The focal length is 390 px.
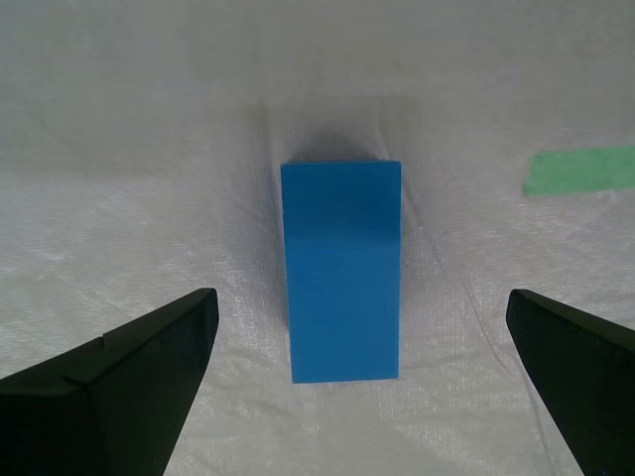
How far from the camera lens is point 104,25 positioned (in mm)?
150

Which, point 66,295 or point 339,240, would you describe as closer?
point 339,240

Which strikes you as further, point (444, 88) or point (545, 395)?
point (444, 88)

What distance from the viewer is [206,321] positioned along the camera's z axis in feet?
0.32

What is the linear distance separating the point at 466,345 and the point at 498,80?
0.382 ft

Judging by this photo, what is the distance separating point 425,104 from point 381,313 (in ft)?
0.28

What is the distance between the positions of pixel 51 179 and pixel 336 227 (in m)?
0.13

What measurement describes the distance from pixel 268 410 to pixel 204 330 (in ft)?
0.36

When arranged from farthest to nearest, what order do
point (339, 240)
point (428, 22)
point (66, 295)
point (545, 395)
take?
1. point (66, 295)
2. point (428, 22)
3. point (339, 240)
4. point (545, 395)

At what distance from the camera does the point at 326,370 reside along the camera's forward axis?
14.0cm

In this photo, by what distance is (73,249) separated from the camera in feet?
0.56

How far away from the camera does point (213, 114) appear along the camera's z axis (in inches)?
6.22

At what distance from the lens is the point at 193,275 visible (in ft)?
0.57

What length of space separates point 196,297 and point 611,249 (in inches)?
6.93

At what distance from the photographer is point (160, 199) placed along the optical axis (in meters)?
0.17

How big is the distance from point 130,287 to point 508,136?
6.92 inches

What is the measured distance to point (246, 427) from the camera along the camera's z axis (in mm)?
190

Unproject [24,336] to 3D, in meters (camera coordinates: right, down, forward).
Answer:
(-0.139, 0.044, 0.178)

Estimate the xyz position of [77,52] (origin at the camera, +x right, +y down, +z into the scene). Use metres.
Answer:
(-0.098, -0.075, 0.152)

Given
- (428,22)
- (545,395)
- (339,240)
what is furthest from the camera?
(428,22)

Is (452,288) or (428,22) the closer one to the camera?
(428,22)

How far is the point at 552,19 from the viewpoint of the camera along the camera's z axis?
0.15m

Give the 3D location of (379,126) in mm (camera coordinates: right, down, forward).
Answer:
(22, -47, 159)
